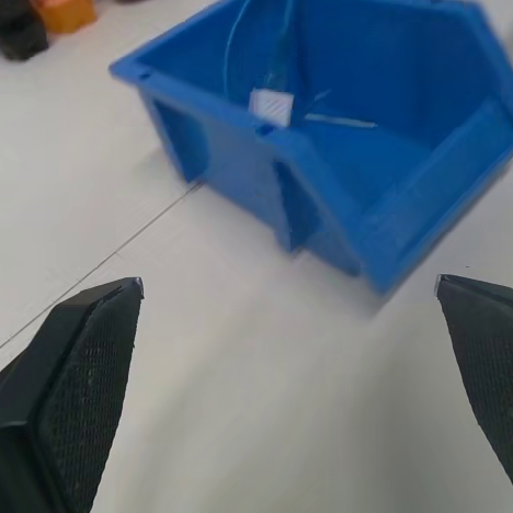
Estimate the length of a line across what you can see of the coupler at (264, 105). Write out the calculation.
True span: about 2.6 cm
Edges: (249, 103), (290, 110)
Apparent span = sqrt((290 - 249)^2 + (110 - 103)^2) = 42 px
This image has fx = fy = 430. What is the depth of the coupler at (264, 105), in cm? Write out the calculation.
Depth = focal length * true span / apparent span = 430 * 2.6 / 42 = 26.6 cm
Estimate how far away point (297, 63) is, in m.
0.28
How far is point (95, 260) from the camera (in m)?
0.26
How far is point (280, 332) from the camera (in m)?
0.20
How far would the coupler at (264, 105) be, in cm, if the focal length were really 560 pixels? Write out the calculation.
Depth = focal length * true span / apparent span = 560 * 2.6 / 42 = 34.7 cm
